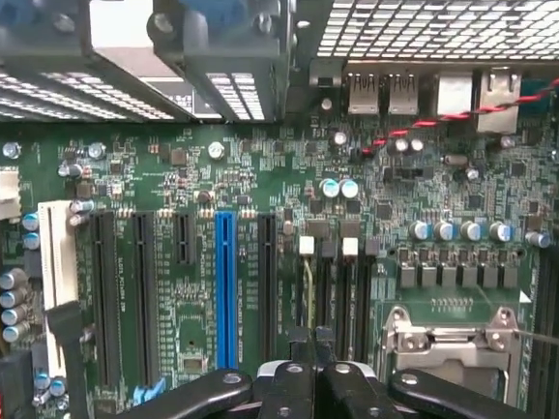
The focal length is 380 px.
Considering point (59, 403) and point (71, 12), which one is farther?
point (59, 403)

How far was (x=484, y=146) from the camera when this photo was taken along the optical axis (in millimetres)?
187

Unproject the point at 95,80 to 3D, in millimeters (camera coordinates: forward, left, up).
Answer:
(102, 49, 34)

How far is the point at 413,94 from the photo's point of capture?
169 millimetres

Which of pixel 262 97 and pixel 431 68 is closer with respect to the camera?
pixel 262 97

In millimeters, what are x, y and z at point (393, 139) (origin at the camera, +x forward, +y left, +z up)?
(181, -54, 33)

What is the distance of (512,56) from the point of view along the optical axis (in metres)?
0.142

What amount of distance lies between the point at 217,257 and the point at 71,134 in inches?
3.70

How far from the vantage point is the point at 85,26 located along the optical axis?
0.079 m

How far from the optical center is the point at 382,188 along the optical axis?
0.189 meters

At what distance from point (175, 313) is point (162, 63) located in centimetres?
13.9

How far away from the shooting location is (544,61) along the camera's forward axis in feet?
0.479

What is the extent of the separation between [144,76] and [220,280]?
0.109 m

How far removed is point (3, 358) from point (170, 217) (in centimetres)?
10.9

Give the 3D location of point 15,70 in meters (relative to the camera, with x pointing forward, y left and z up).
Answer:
(0.090, 0.062, 0.033)

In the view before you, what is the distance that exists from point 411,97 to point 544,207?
92mm

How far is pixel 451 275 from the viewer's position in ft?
0.612

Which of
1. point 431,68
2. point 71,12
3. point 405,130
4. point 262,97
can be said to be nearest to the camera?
point 71,12

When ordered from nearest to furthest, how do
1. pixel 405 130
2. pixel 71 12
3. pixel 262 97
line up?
1. pixel 71 12
2. pixel 262 97
3. pixel 405 130

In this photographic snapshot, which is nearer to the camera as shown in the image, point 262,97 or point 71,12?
point 71,12

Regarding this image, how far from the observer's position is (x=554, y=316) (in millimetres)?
193

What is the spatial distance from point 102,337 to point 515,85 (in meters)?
0.222

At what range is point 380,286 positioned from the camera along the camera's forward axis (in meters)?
0.194
